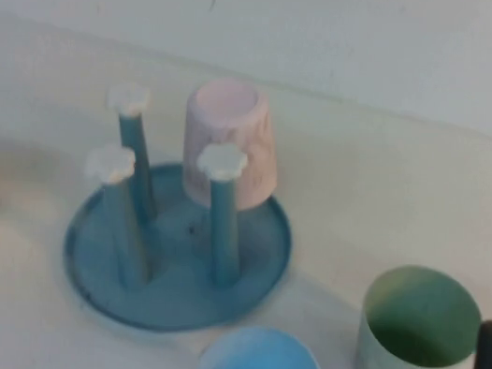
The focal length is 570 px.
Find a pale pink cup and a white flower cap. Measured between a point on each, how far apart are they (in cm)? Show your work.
Pale pink cup: pixel (227, 110), depth ≈ 38.9 cm
White flower cap: pixel (221, 161), depth ≈ 36.4 cm
Gap in the image plane ≈ 3.7 cm
Depth gap = 38.9 - 36.4 = 2.5 cm
Straight-line distance = √(gap in the image plane² + depth gap²) = √(3.7² + 2.5²) = 4.5 cm
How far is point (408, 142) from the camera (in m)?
0.617
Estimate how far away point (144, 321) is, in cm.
43.6
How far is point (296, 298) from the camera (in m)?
0.470
